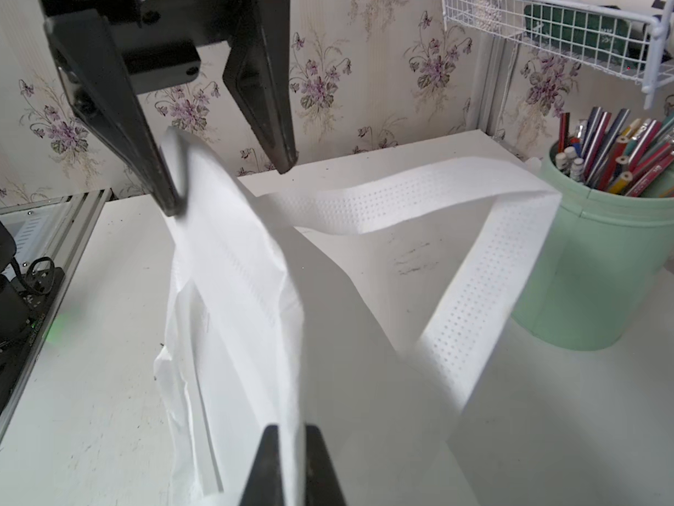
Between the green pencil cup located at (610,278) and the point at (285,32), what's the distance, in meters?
The green pencil cup located at (610,278) and the point at (285,32) are 0.308 meters apart.
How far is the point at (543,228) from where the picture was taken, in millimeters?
The point at (543,228) lies at roughly 149 millimeters from the camera.
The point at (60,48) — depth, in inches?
The z-distance from the camera to the point at (60,48) is 4.6 inches.
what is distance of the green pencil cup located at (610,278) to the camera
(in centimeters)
In camera coordinates, the green pencil cup located at (610,278) has a depth of 32.9 centimeters.
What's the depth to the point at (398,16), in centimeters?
From the viewpoint of this photo, the point at (398,16) is 61.0 centimeters away.
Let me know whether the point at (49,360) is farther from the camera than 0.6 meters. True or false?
false
